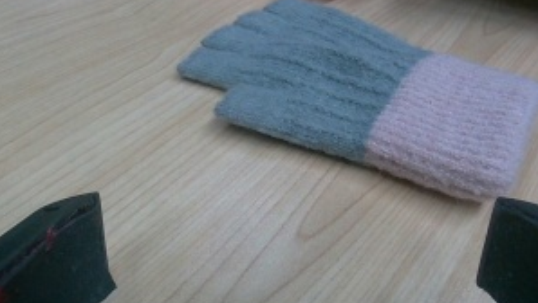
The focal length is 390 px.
- estimated depth of the pinkish ribbed cuff: 5.8in
- width of the pinkish ribbed cuff: 2.1in
